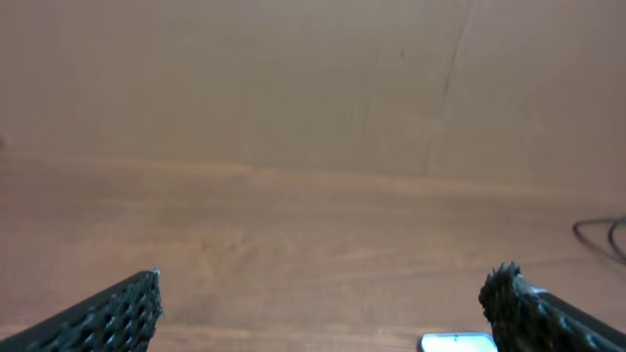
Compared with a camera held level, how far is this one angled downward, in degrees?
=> 26
